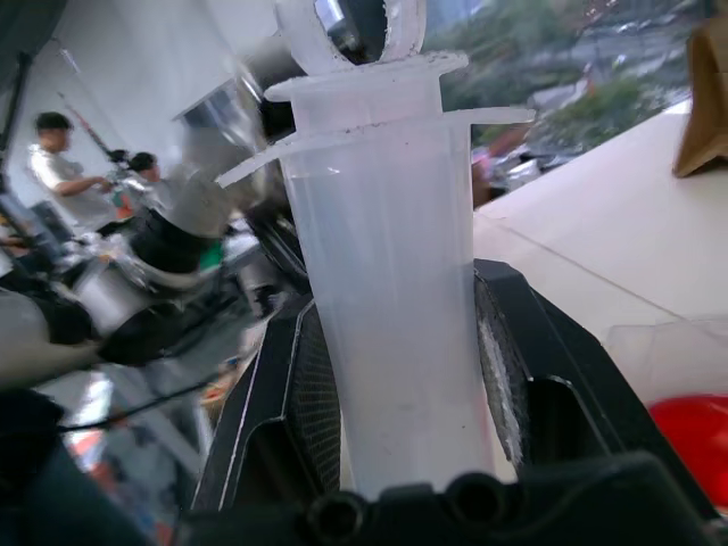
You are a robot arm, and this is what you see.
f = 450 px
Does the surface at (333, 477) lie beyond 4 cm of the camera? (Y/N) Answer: Y.
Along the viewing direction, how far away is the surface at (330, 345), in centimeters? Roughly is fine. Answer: Approximately 9 cm.
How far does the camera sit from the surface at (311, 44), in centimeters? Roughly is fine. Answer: 8 cm.
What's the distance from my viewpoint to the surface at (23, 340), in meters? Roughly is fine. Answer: Roughly 0.30 m.
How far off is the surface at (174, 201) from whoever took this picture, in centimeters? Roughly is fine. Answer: 31 cm, roughly.
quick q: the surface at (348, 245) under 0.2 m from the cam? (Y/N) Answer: Y.
